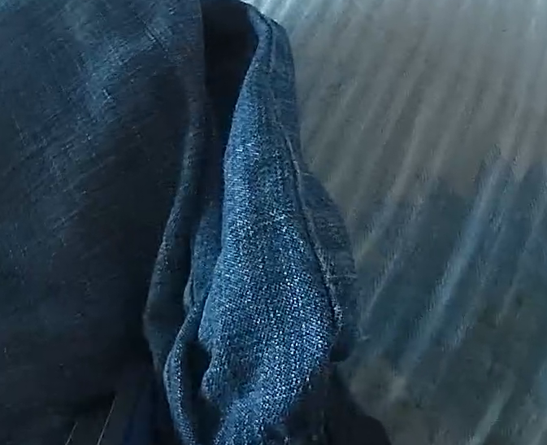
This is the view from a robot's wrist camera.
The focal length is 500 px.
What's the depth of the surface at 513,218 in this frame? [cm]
12.7 cm.
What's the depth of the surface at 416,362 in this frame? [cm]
12.2 cm.
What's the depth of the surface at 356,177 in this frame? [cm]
14.3 cm.
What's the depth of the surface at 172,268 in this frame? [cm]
11.0 cm.
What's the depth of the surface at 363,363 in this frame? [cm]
12.5 cm.
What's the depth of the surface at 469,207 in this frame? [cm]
13.2 cm.
